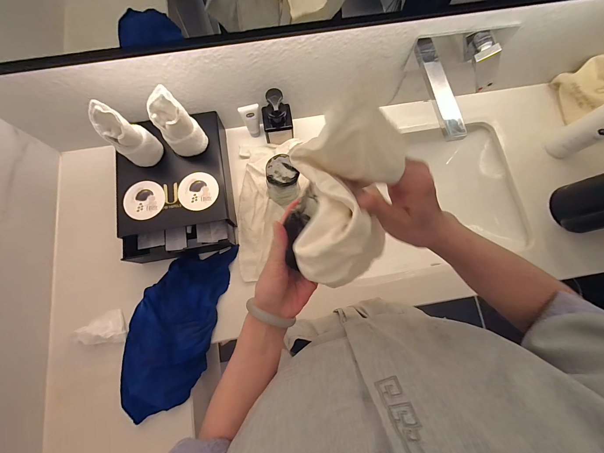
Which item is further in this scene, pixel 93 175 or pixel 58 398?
pixel 93 175

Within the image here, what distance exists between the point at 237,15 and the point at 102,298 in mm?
841

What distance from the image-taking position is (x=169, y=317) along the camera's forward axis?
52.7 centimetres

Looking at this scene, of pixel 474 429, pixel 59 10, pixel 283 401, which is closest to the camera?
pixel 474 429

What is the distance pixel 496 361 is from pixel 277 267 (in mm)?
224

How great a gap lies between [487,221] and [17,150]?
1.085 m

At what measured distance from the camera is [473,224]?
0.658 metres

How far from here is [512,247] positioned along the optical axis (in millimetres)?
626

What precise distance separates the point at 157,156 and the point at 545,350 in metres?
0.659

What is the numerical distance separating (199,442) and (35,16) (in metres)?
1.112

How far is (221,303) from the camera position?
1.825ft

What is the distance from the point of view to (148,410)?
49.3 centimetres

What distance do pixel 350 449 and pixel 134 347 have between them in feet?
1.712

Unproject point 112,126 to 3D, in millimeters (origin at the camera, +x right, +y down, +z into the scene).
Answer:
(-348, -184, 469)

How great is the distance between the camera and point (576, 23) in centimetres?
56.1

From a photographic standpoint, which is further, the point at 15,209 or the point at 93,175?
the point at 93,175

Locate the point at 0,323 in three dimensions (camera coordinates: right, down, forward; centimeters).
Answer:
(-55.9, 17.9, 47.2)

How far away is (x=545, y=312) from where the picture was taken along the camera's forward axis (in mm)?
269

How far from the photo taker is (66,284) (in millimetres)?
589

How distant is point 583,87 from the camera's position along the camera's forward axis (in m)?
0.628

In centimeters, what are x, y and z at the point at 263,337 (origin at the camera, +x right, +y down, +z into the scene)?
(-4.7, 13.7, 31.4)

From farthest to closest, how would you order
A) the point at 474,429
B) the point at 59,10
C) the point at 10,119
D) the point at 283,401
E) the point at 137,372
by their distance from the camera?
the point at 59,10
the point at 10,119
the point at 137,372
the point at 283,401
the point at 474,429

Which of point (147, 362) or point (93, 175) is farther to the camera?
point (93, 175)
